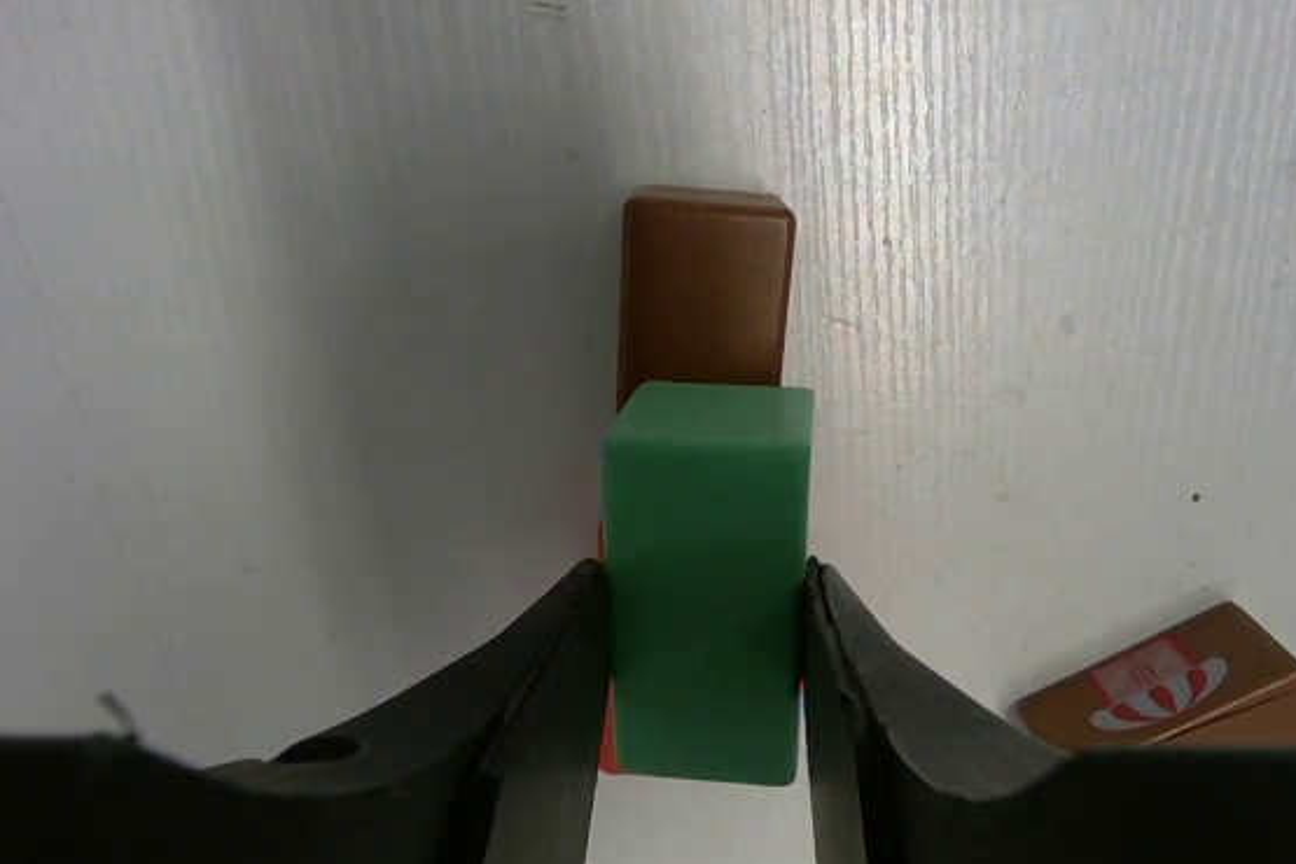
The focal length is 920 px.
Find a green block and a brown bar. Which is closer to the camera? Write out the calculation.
Green block: pixel (704, 458), depth ≈ 13.1 cm
Brown bar: pixel (708, 255), depth ≈ 15.7 cm
Compare the depths: 13.1 < 15.7
Closer to the camera: green block
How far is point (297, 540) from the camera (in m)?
0.204
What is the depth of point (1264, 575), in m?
0.222
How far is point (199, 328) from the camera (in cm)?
18.5
